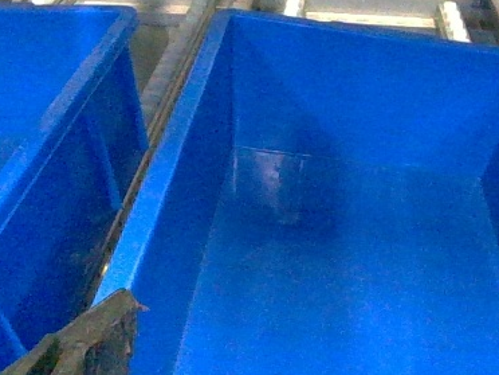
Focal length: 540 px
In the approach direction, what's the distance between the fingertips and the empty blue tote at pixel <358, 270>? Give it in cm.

35.1

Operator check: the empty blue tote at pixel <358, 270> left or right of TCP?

right

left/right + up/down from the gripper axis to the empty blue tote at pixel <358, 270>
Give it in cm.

right by 4.8, down by 26.6

